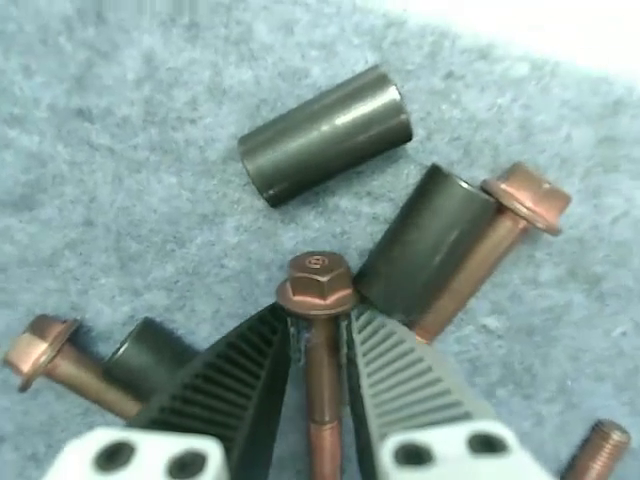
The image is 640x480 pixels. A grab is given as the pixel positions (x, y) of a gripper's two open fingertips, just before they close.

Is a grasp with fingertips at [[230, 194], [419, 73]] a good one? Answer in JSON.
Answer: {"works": true}

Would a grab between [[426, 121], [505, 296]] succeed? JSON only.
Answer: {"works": false, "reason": "finger_hits_object"}

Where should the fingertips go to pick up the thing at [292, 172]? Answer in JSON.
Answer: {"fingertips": [[279, 49], [362, 213]]}

